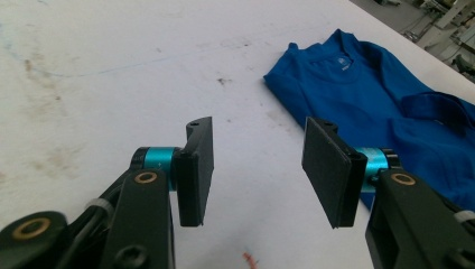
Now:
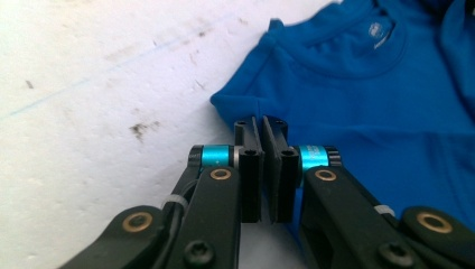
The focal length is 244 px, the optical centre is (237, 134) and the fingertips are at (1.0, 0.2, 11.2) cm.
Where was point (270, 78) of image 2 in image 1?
[292, 74]
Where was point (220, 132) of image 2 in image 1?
[265, 92]
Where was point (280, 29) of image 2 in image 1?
[296, 49]
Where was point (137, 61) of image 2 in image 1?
[213, 50]
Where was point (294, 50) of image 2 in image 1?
[303, 62]
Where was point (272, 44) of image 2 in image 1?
[293, 55]
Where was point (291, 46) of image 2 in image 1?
[302, 59]
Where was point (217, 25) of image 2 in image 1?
[254, 42]
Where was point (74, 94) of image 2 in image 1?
[183, 59]
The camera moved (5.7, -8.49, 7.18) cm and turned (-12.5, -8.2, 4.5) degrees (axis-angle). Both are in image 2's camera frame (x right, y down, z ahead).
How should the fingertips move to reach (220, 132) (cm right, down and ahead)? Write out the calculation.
Match in image 1: (265, 92)
Lens distortion: small
Without the rotation = (265, 92) rotated by (12.5, 8.2, -4.5) degrees = (298, 28)
Disparity in y = 28 − 132 = -104 px
Pixels from centre = 28 − 134 = -106 px
Depth = (focal length × move down − pixels from centre × move ahead) ÷ disparity = (244 × (-8.49) − (-106) × 7.18) ÷ (-104) = (-2071.56 − (-761.08)) ÷ (-104) = -1310.48 ÷ (-104) = 12.6 cm
Right of the camera = (x − centre x) × depth ÷ focal length = (220 − 237) × 12.6 ÷ 244 = -0.9 cm
Down from the camera = (y − centre y) × depth ÷ focal length = (132 − 134) × 12.6 ÷ 244 = -0.1 cm
From the fingertips = (right, down, depth) − fingertips = (-0.9, -0.1, 12.6) − (1.0, 0.2, 11.2) = (-1.9, -0.3, 1.4) cm
Would closing now pinch that exact spot? maybe
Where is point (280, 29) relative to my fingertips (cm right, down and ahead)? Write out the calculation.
Match in image 1: (296, 49)
Lens distortion: small
Without the rotation = (296, 49) rotated by (12.5, 8.2, -4.5) degrees = (334, -30)
Disparity in y = -30 − 29 = -59 px
Pixels from centre = -30 − 134 = -164 px
Depth = (focal length × move down − pixels from centre × move ahead) ÷ disparity = (244 × (-8.49) − (-164) × 7.18) ÷ (-59) = (-2071.56 − (-1177.52)) ÷ (-59) = -894.04 ÷ (-59) = 15.2 cm
Right of the camera = (x − centre x) × depth ÷ focal length = (280 − 237) × 15.2 ÷ 244 = 2.7 cm
Down from the camera = (y − centre y) × depth ÷ focal length = (29 − 134) × 15.2 ÷ 244 = -6.5 cm
From the fingertips = (right, down, depth) − fingertips = (2.7, -6.5, 15.2) − (1.0, 0.2, 11.2) = (1.7, -6.7, 4.0) cm
Would closing now pinch that exact spot? no
